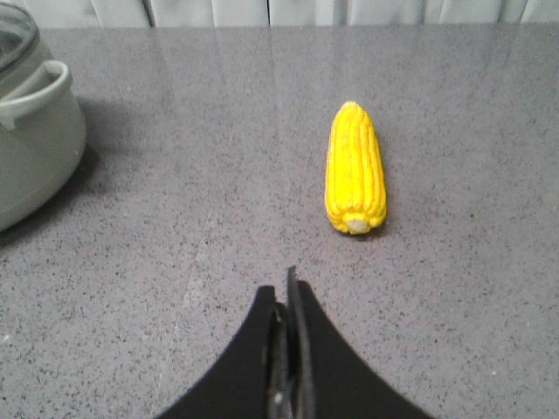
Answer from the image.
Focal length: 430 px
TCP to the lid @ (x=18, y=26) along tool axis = 33.9 cm
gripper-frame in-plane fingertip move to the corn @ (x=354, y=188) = 5.9 cm right / 4.5 cm down
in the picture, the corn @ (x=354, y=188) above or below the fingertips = Above
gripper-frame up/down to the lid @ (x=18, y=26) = 8.0 cm up
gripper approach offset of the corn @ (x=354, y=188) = 23.9 cm
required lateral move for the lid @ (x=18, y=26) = Left
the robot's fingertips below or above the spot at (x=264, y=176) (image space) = Below
